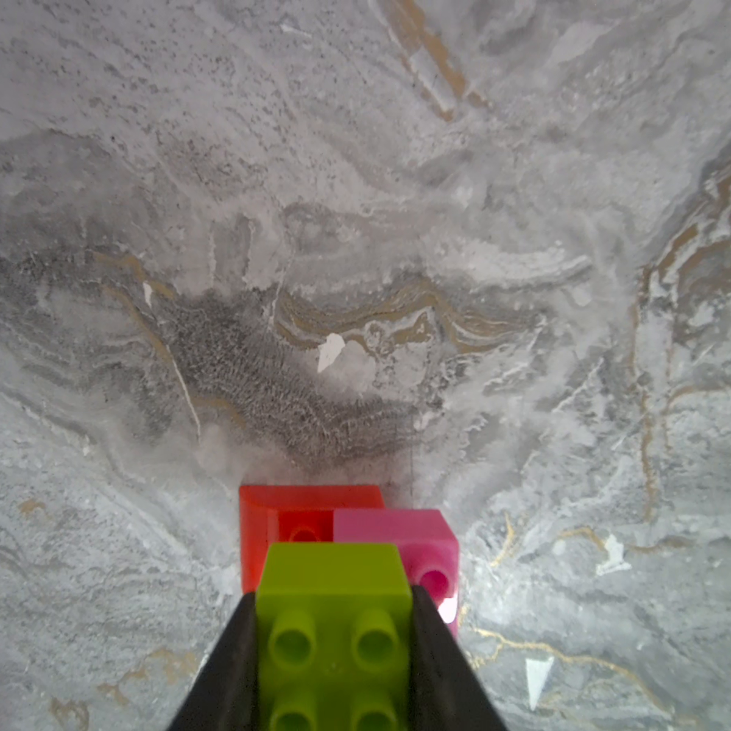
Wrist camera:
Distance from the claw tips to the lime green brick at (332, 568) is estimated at 2.0 centimetres.
